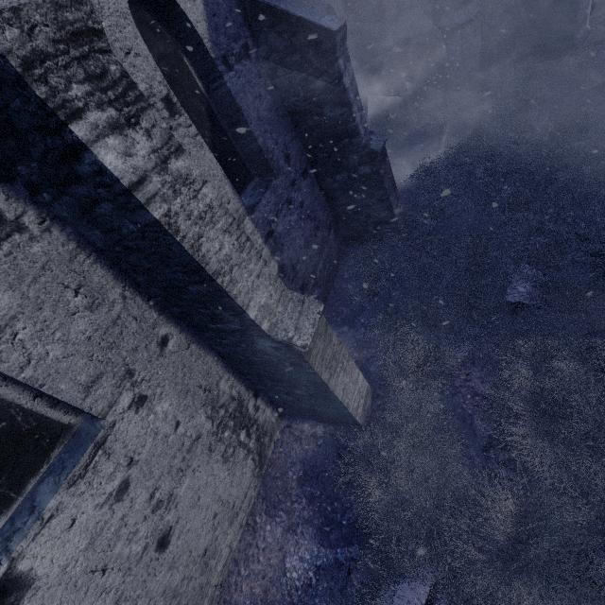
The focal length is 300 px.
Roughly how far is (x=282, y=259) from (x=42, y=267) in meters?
3.32

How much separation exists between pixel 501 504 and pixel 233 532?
10.8 feet

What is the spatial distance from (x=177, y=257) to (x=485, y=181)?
287 inches

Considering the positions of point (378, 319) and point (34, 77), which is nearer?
point (34, 77)

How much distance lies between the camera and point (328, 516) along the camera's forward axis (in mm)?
3877

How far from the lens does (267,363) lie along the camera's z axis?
362cm

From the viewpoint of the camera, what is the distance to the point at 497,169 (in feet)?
21.7

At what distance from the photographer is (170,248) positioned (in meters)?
2.37

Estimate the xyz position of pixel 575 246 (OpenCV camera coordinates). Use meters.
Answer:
(4.11, -0.85, 4.55)

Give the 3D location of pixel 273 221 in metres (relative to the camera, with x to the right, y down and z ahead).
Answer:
(-0.48, -1.35, 5.06)

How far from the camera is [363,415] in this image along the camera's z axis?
4.32m

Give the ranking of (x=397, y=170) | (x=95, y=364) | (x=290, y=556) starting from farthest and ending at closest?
(x=397, y=170) > (x=290, y=556) > (x=95, y=364)

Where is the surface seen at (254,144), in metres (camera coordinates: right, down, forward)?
(-0.76, -2.53, 4.84)

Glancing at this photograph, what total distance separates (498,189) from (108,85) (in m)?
6.67

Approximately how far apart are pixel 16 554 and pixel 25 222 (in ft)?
8.21

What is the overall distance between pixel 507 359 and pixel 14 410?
17.1ft

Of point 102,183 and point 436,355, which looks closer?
point 102,183

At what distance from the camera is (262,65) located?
16.3ft

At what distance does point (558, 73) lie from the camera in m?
8.79

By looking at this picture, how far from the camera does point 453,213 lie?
618cm

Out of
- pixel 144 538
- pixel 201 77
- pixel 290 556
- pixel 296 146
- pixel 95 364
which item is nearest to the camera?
pixel 95 364

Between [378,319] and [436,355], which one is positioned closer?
[436,355]

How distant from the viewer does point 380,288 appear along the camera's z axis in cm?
595
